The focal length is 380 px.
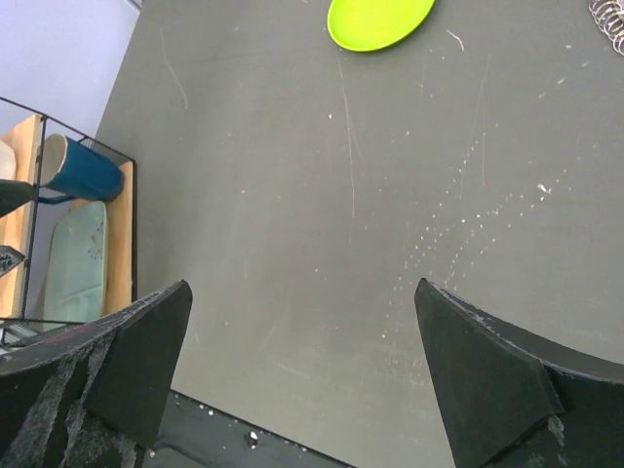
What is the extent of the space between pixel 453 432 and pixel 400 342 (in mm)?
301

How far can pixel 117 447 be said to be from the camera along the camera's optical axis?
0.094 metres

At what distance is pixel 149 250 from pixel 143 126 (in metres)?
0.249

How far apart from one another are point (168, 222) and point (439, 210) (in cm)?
40.7

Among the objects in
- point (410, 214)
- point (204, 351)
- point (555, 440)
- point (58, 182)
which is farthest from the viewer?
point (58, 182)

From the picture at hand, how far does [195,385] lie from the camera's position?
1.629 feet

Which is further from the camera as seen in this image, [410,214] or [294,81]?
[294,81]

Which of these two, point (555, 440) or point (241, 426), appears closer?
point (555, 440)

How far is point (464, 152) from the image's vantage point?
426 millimetres

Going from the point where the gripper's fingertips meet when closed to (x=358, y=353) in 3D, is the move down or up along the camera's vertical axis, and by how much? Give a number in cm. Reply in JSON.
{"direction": "down", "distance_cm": 10.7}

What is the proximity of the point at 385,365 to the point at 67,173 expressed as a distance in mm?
510

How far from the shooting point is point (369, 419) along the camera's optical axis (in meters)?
0.394

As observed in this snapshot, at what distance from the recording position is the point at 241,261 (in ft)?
1.699

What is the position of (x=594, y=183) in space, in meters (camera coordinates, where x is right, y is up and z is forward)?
(0.272, 0.051, 0.363)

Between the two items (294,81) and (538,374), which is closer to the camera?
(538,374)

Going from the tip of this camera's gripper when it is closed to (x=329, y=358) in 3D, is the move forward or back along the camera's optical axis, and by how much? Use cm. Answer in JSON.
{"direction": "forward", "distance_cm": 28.1}

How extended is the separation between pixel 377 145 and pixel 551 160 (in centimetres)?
18.9

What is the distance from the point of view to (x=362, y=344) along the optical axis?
41.8cm

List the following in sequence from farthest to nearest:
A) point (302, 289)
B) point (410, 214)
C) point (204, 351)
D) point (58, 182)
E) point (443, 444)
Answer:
point (58, 182)
point (204, 351)
point (302, 289)
point (410, 214)
point (443, 444)

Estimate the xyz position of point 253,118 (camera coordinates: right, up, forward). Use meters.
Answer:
(-0.090, 0.181, 0.581)

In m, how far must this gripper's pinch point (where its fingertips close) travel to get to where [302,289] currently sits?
0.321

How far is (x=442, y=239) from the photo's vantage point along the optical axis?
411 mm

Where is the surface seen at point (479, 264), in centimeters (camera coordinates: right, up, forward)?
(17.1, -2.8, 38.8)

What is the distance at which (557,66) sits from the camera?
1.338 feet

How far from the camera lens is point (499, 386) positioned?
0.276ft

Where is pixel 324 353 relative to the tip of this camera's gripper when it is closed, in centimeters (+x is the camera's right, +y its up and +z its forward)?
(1.8, -11.2, 28.5)

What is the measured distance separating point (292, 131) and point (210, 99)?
18.8 cm
